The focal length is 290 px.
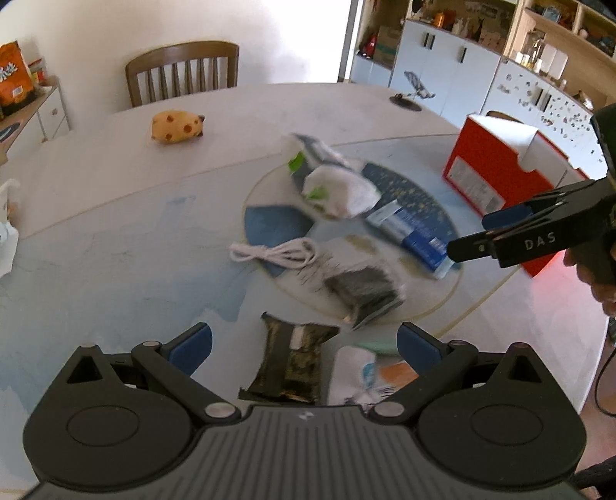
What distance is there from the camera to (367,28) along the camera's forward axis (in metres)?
2.281

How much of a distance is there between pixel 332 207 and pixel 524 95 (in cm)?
205.8

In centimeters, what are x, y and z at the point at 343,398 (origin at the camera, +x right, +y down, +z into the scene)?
(2.6, 9.5, 17.5)

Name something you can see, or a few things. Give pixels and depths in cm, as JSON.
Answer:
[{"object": "dark crumpled wrapper", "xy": [289, 362], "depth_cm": 16.9}]

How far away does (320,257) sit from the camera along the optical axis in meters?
0.267

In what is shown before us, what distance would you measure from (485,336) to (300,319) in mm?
178

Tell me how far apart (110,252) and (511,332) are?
0.414 m

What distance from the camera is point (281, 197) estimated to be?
31.5 centimetres

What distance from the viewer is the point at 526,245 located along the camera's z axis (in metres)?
0.141

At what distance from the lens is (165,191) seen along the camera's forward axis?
303 mm

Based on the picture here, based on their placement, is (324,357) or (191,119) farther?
(191,119)

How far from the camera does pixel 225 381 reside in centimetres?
18.6

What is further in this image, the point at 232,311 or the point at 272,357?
the point at 232,311

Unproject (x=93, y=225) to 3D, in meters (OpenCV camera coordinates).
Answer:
(-0.237, -0.035, 0.259)

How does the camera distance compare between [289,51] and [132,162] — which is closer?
[132,162]

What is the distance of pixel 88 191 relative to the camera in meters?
0.292

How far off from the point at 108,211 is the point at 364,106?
51.0 cm

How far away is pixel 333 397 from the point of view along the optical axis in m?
0.177
